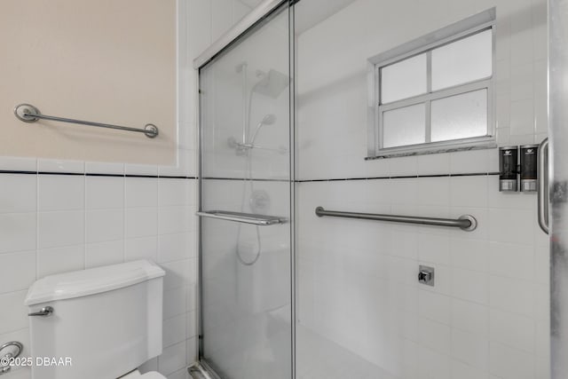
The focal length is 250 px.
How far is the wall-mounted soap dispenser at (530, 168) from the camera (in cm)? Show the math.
Opposite edges: (529, 145), (528, 191)
Physical size ~ 18.0 cm
Size in pixels = sqrt((529 - 528)**2 + (191 - 145)**2) = 46 px
Depth = focal length * physical size / size in pixels = 250 * 18.0 / 46 = 97.8 cm
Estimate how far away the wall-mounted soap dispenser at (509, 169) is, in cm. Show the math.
Opposite edges: (508, 146), (508, 191)
Physical size ~ 18.3 cm
Size in pixels = 191 - 146 = 45 px
Depth = focal length * physical size / size in pixels = 250 * 18.3 / 45 = 101.7 cm
